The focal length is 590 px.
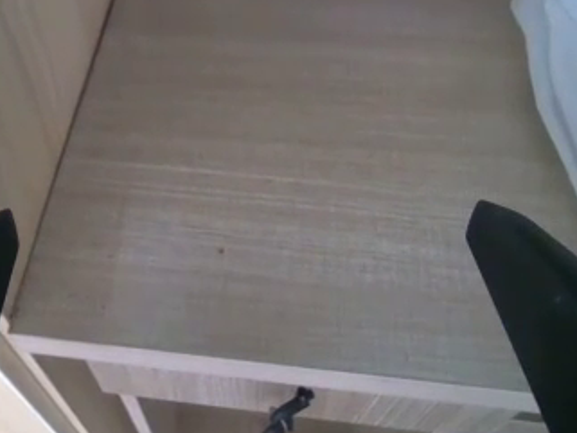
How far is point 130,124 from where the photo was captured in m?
0.396

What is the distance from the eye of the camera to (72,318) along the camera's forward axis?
313 millimetres

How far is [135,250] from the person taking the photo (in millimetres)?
341

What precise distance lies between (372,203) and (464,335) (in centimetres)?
9.4

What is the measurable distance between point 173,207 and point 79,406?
0.709 ft

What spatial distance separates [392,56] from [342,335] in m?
0.230

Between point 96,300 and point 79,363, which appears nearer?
point 96,300

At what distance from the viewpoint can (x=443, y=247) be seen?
1.207ft

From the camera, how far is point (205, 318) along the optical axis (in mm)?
322

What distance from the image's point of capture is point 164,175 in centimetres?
37.5

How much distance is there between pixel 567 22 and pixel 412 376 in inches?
8.29

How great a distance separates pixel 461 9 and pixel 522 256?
1.411 feet

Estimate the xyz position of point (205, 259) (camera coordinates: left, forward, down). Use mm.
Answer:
(49, 343, 25)

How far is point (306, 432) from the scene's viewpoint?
0.842 m

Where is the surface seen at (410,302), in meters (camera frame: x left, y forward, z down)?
(-0.066, 0.344, 0.048)

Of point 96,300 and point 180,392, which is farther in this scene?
point 180,392

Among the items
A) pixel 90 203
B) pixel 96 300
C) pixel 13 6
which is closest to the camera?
pixel 13 6

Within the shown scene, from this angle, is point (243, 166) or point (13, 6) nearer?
point (13, 6)

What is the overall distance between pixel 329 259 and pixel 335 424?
1.845 ft

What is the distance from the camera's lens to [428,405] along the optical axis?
0.392m

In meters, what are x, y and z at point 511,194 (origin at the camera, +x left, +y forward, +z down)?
(-0.134, 0.397, -0.012)

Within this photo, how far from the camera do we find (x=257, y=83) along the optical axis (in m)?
0.432

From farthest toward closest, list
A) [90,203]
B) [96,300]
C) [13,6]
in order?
[90,203], [96,300], [13,6]
